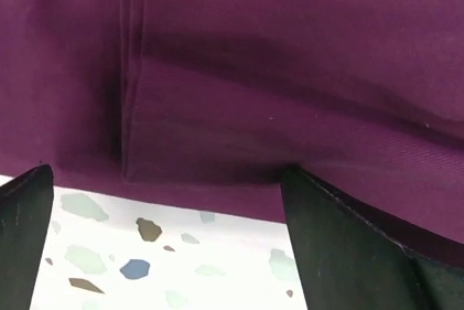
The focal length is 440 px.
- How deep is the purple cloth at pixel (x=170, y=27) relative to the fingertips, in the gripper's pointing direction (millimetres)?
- ~24 mm
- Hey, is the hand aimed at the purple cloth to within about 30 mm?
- no
